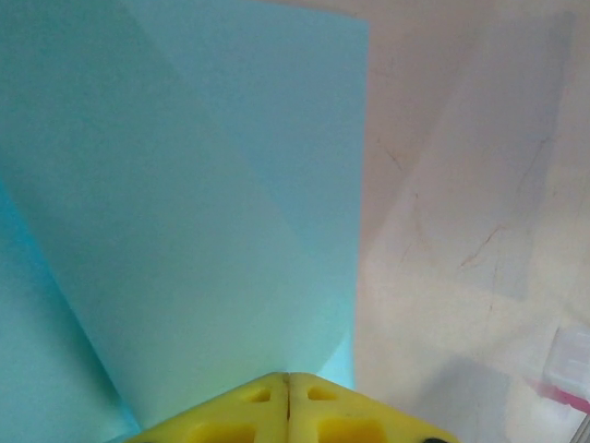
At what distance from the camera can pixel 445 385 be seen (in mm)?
162

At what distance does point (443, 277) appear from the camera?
14.4cm

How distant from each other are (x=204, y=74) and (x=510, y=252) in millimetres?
167

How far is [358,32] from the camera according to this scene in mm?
93

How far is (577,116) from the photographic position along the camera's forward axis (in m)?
0.232

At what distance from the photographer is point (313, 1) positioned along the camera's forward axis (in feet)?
0.272

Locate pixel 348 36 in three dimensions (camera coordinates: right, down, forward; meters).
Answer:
(0.011, -0.039, 0.091)

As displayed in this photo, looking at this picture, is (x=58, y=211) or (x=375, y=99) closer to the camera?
(x=58, y=211)

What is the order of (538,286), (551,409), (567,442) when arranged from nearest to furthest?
(538,286) → (551,409) → (567,442)

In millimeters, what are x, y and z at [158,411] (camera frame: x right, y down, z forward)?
(-23, 33, 71)

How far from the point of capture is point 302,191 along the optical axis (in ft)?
0.289

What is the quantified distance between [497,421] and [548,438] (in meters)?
0.155

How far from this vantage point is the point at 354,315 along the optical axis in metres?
0.110

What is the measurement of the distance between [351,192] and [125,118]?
5.5 cm

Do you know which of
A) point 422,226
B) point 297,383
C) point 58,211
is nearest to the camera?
point 58,211

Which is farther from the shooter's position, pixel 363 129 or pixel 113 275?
pixel 363 129

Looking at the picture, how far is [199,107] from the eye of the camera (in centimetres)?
6.9

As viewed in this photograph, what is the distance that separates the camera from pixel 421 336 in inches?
5.49

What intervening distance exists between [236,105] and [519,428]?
277mm

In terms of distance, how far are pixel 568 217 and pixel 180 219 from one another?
25.8 centimetres

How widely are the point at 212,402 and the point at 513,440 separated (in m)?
0.249

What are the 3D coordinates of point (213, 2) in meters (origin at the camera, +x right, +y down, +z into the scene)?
(-0.013, -0.034, 0.068)

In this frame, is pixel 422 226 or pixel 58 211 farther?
pixel 422 226
